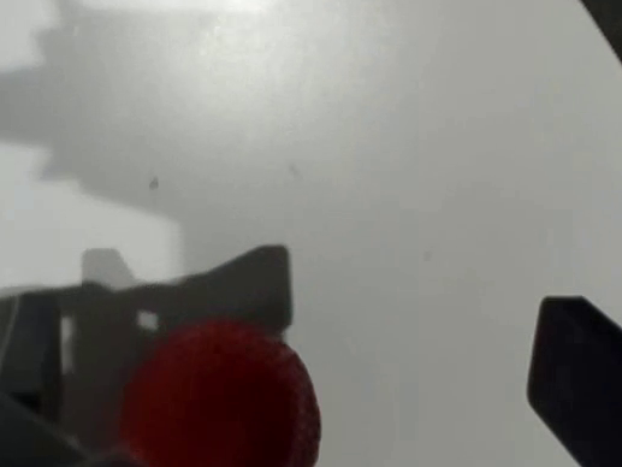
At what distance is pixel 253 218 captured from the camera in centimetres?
22.1

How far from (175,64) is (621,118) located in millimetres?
125

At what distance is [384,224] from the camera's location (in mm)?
236

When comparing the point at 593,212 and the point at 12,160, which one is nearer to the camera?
the point at 12,160

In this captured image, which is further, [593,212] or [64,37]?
[593,212]

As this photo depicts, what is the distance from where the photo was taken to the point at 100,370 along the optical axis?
21.3 cm

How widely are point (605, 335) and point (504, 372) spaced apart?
0.369 feet

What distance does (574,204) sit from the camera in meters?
0.26

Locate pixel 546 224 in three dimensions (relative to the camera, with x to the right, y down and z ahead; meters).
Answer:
(0.062, -0.003, 0.256)

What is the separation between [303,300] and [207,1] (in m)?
0.08

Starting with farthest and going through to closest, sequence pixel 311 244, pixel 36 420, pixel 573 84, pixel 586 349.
pixel 573 84, pixel 311 244, pixel 586 349, pixel 36 420

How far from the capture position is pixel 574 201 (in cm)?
25.7

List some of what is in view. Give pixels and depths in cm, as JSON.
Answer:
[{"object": "red ball", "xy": [220, 418], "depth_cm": 18.8}]

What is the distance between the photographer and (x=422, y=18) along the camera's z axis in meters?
0.23

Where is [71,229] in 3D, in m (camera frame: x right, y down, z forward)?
(-0.056, -0.001, 0.203)

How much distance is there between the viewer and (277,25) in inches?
8.40

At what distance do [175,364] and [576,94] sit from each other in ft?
0.43

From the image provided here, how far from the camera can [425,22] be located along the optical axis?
0.23 metres
